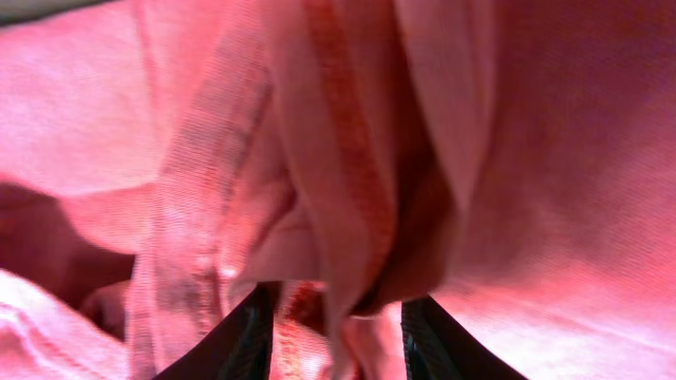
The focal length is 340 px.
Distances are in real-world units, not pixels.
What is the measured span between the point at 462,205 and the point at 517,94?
31mm

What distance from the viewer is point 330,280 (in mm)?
93

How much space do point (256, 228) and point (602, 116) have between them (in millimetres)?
94

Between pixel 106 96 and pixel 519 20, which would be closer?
pixel 519 20

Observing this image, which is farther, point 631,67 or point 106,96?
point 106,96

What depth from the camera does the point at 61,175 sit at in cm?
11.3

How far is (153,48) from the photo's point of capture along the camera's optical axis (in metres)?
0.097

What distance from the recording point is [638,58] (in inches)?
3.05

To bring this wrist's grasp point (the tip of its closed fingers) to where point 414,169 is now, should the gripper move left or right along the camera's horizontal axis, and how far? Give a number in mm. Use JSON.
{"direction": "right", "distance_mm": 22}

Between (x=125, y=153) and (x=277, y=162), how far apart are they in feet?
0.167

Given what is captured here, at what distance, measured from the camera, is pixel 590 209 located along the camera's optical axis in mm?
90

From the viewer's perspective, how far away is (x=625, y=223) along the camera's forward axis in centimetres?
8.7

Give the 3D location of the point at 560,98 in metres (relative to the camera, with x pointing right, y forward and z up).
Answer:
(0.056, 0.084, 0.022)

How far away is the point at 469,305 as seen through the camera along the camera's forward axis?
10.4cm

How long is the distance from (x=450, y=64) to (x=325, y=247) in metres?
0.056

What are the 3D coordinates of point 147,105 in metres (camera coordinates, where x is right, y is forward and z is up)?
(-0.055, 0.101, 0.025)

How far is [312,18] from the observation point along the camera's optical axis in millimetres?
81

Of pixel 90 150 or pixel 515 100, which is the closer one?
pixel 515 100

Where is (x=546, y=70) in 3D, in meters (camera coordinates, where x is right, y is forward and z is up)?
(0.051, 0.082, 0.029)

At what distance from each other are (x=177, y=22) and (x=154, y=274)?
70 mm

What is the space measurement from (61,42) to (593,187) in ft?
0.509

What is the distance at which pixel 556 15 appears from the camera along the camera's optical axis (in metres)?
0.079

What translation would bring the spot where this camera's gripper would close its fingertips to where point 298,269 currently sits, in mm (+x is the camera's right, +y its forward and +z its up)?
(-10, -1, 13)

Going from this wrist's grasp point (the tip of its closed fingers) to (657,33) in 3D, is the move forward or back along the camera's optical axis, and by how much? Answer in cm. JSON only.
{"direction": "back", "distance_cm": 1.9}

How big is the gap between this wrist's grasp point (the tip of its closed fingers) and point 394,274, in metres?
0.020
